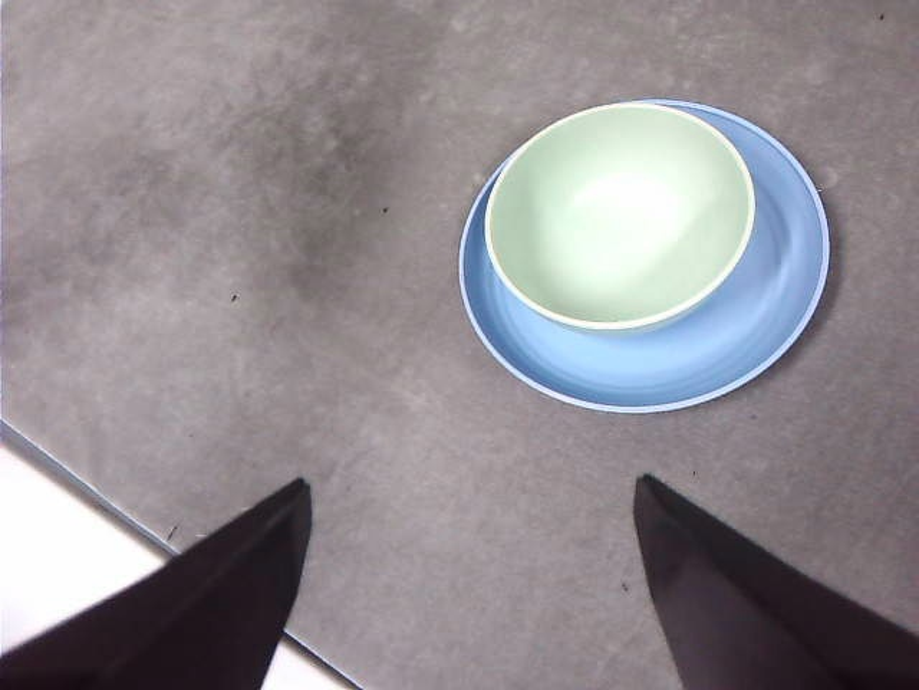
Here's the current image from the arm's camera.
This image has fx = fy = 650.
### how far left right up down to get on the green bowl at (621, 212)
I need it in mm.
Right by 93mm, then up by 2mm

### Robot, how far are your fingertips from the blue plate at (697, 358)? I need it in mm.
265mm

### fingertips to the green bowl, forward component along the gripper's pointing direction only? I need it in mm.
300mm

